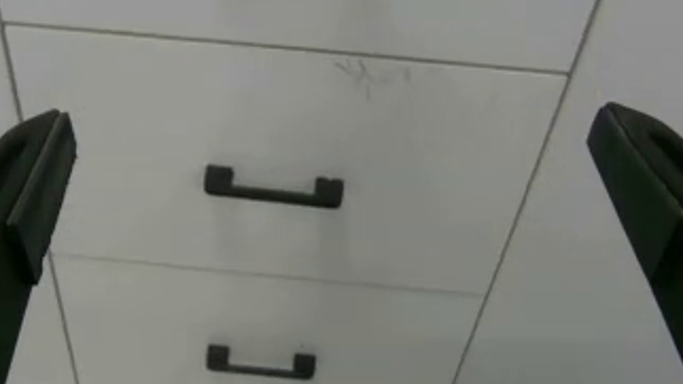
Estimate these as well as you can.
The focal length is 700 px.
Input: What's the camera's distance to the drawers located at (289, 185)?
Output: 20.0 inches
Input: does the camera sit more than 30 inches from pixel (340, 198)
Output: No
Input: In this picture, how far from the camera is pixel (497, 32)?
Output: 17.1 inches
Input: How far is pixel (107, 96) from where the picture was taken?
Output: 18.2 inches
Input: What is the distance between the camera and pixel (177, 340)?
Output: 24.6 inches
